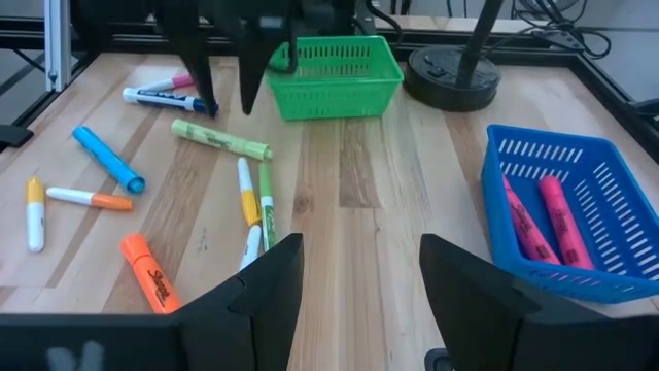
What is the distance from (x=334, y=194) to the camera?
32.8cm

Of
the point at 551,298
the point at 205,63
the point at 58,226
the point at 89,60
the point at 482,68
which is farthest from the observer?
the point at 89,60

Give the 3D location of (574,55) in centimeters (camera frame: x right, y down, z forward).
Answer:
(37.1, -20.0, 50.3)

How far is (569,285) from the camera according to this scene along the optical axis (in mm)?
241

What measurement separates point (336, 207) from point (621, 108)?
39.7 centimetres

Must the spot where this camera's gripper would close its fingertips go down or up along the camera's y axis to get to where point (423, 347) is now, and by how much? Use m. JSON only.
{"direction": "down", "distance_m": 0.095}

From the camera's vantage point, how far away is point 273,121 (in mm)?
404

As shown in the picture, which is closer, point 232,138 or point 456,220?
point 456,220

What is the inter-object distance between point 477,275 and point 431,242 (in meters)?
0.024

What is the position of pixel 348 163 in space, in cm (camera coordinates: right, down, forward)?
(2.0, -2.5, 35.8)

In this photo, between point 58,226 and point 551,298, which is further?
point 58,226

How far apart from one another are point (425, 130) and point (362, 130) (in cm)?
7.6

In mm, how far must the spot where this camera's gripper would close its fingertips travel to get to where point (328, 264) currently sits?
174

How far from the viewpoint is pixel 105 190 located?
0.324 meters

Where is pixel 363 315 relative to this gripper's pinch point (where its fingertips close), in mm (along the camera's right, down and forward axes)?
(15, 78, 140)

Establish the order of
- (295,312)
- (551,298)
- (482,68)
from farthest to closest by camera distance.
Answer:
(482,68) > (295,312) > (551,298)

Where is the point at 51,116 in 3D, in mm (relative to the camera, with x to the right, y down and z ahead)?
(-334, -84, 396)

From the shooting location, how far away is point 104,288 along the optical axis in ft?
0.845

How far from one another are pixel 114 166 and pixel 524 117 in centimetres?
47.4

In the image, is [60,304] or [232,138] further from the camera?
[232,138]

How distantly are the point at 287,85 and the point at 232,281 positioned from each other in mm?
322

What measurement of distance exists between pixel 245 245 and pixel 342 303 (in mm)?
96

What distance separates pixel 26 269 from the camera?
0.265 metres

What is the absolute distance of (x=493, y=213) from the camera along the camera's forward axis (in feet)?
0.952

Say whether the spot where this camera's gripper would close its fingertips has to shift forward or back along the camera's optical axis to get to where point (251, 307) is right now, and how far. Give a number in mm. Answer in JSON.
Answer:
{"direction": "back", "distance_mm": 48}

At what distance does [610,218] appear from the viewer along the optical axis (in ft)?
0.934

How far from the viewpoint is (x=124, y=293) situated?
255 millimetres
